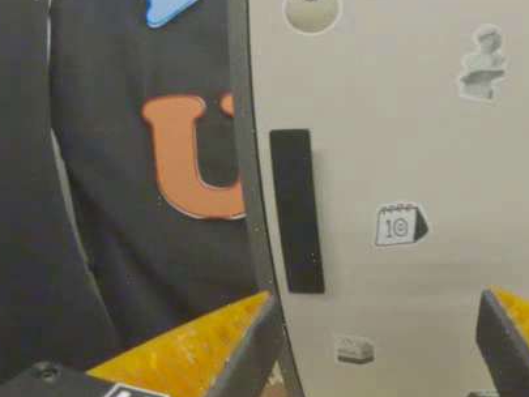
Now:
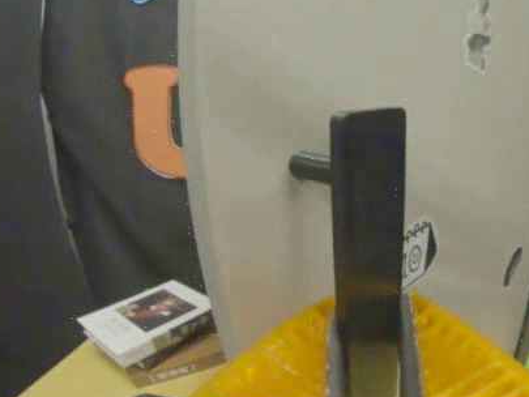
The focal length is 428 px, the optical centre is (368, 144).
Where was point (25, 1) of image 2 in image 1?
[29, 27]
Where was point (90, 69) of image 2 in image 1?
[104, 101]
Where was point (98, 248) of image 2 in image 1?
[123, 291]
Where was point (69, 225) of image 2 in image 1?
[91, 267]
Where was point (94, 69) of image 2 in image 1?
[108, 101]
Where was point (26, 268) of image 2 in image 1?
[47, 315]
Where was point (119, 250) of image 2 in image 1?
[145, 291]
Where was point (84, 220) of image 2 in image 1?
[107, 262]
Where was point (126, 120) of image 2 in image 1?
[146, 156]
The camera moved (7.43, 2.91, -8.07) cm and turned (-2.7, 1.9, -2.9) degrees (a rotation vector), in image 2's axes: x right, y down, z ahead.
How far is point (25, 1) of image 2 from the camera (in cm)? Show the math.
In image 1: (29, 27)
Lens distortion: too large to triangulate
Depth ≈ 82.5 cm
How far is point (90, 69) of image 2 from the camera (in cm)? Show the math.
In image 1: (104, 101)
Lens distortion: too large to triangulate
Depth ≈ 95.3 cm
